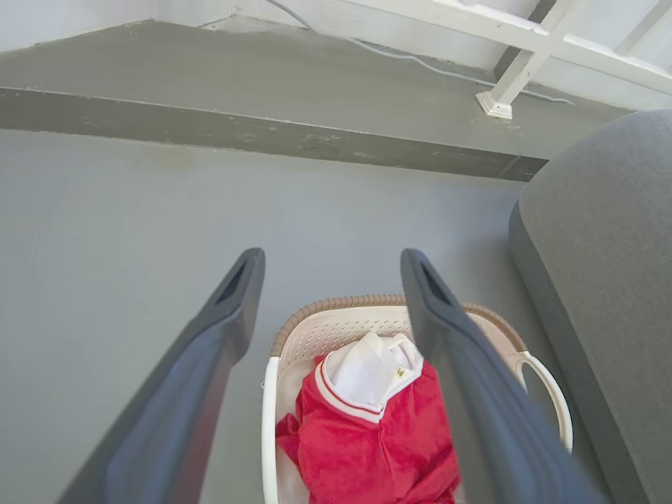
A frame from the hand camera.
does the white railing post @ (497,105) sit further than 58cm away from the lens yes
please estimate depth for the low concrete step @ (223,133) approximately 53.9cm
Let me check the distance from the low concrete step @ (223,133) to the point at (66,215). approximately 25.2cm
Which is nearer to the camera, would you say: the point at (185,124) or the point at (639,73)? the point at (185,124)
